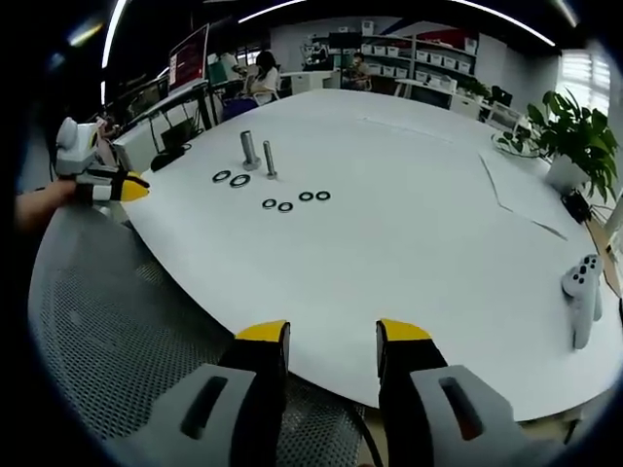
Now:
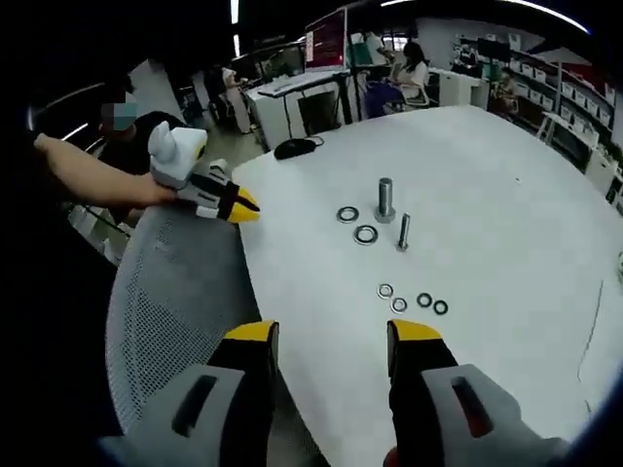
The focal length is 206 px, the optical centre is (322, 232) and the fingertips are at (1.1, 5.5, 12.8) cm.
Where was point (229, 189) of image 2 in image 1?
[119, 174]
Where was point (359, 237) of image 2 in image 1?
[234, 183]
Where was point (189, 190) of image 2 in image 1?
[86, 176]
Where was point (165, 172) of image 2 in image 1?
[68, 159]
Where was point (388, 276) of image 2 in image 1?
[268, 195]
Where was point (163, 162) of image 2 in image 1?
[66, 149]
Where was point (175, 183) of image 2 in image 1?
[75, 167]
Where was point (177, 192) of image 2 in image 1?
[77, 178]
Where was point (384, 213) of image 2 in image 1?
[251, 162]
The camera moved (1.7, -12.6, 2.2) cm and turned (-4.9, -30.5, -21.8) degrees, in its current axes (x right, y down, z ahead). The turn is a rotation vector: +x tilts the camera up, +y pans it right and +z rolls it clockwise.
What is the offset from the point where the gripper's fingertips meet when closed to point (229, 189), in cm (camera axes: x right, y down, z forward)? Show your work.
Same point in image 1: (119, 174)
Lens distortion: too large to triangulate
Estimated depth ≈ 27.2 cm
Right of the camera ≈ -13.6 cm
Down from the camera ≈ -6.3 cm
Offset = (right, down, depth) - fingertips = (-13.6, -6.3, 27.2) - (1.1, 5.5, 12.8) = (-14.7, -11.8, 14.4) cm
Between the fingers? no
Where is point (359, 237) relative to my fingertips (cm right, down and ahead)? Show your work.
Same point in image 1: (234, 183)
Lens distortion: too large to triangulate
Estimated depth ≈ 29.3 cm
Right of the camera = (x - centre x) × depth / focal length = (359 - 322) × 29.3 / 206 = 5.3 cm
Down from the camera = (y - centre y) × depth / focal length = (237 - 232) × 29.3 / 206 = 0.7 cm
Offset = (right, down, depth) - fingertips = (5.3, 0.7, 29.3) - (1.1, 5.5, 12.8) = (4.2, -4.8, 16.5) cm
Between the fingers? no
